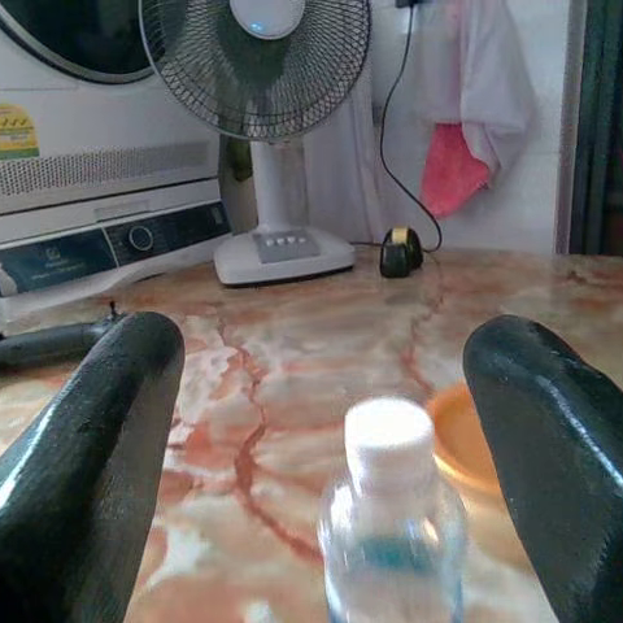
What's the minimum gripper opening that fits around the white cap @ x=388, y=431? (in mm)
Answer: 28 mm
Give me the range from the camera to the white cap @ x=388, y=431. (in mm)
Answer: 171 mm
